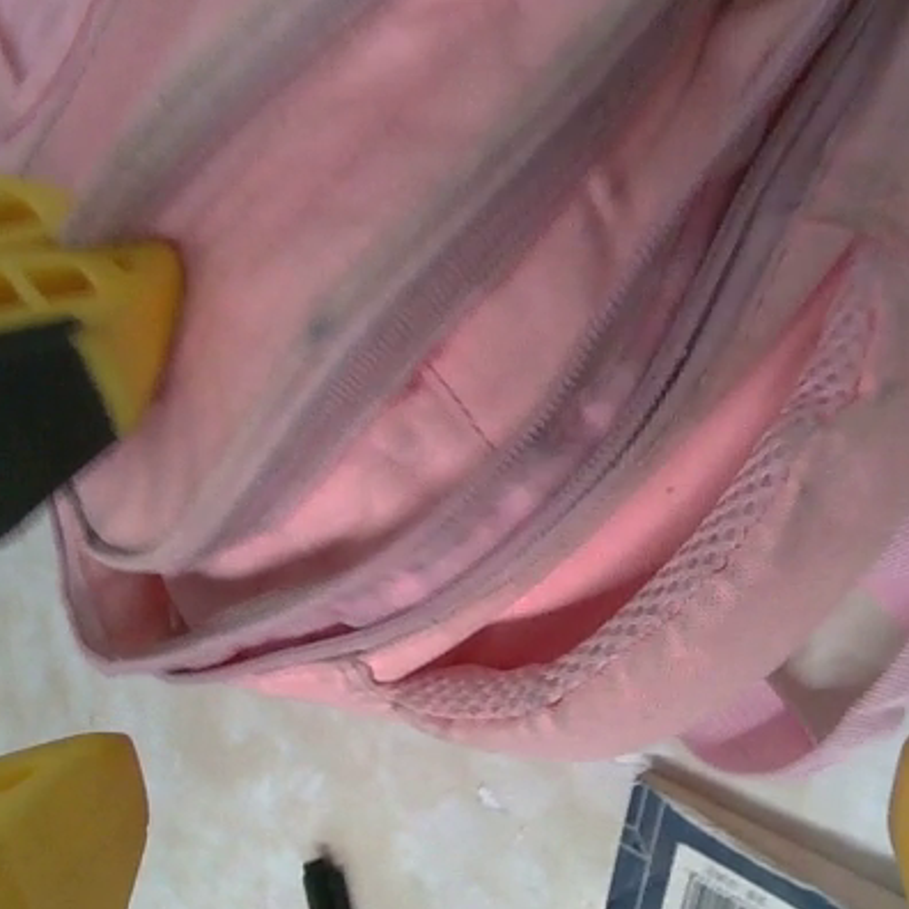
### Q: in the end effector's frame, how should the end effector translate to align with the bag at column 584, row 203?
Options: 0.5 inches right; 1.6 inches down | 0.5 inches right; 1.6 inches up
0.5 inches right; 1.6 inches up

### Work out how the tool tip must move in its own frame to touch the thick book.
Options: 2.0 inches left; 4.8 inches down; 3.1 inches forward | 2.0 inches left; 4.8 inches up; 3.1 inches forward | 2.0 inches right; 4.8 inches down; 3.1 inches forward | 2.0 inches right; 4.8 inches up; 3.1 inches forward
2.0 inches right; 4.8 inches down; 3.1 inches forward

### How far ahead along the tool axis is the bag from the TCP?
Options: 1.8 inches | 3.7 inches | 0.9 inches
3.7 inches

